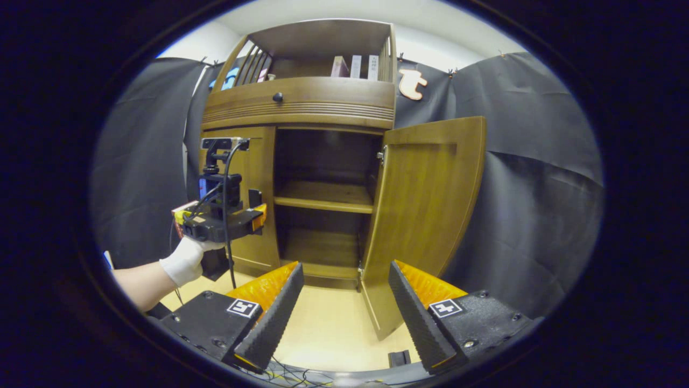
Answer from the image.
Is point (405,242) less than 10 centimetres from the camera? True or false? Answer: False
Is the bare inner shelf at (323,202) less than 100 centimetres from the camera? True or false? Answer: True
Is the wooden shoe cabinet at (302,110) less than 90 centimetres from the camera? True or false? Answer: True
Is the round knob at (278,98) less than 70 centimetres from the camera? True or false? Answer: True
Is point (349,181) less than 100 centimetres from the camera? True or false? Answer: True
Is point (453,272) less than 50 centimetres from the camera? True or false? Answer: False
